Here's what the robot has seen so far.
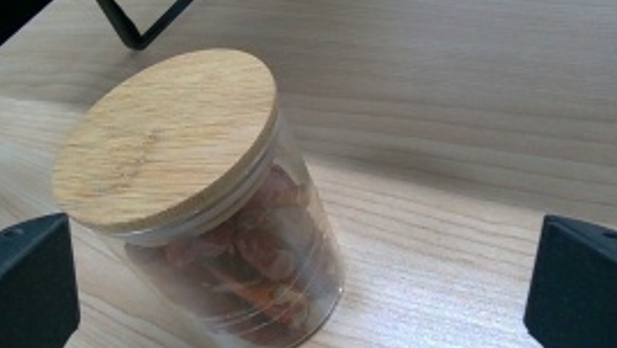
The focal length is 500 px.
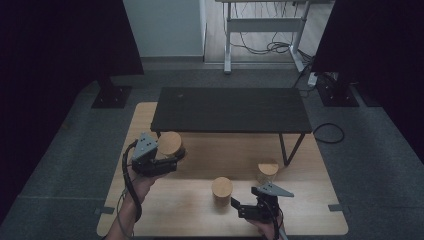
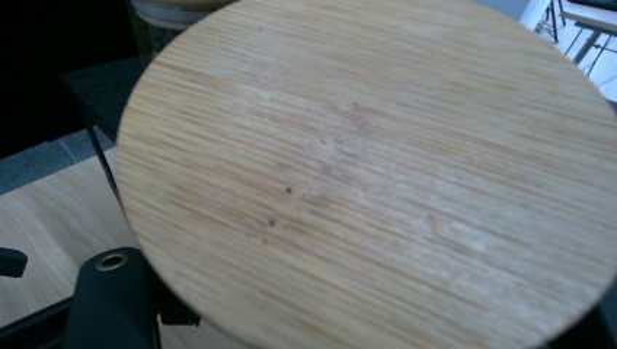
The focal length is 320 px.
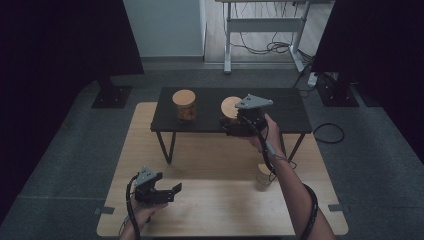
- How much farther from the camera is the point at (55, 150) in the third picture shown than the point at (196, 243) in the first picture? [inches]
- 44.4 inches
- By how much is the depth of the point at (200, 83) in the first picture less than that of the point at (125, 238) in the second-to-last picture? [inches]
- 9.1 inches
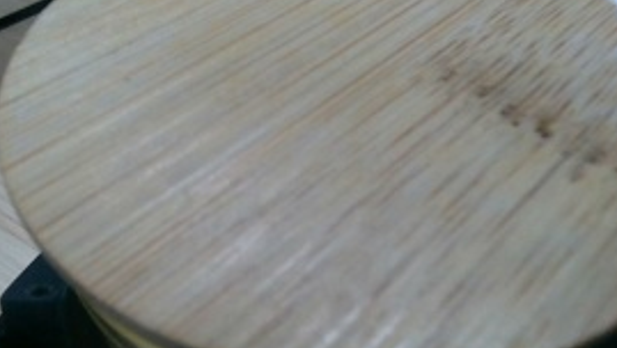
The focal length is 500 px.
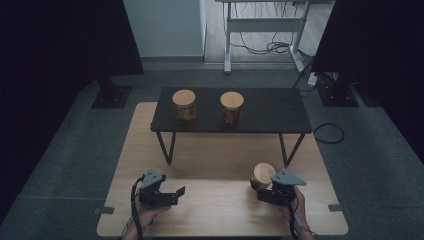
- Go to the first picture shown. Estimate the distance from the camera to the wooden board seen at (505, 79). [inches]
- 7.4 inches
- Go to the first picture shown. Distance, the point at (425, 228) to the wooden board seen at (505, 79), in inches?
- 2.7 inches
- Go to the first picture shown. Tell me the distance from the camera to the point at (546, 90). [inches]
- 7.0 inches
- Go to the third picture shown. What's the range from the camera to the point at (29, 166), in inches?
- 45.5 inches
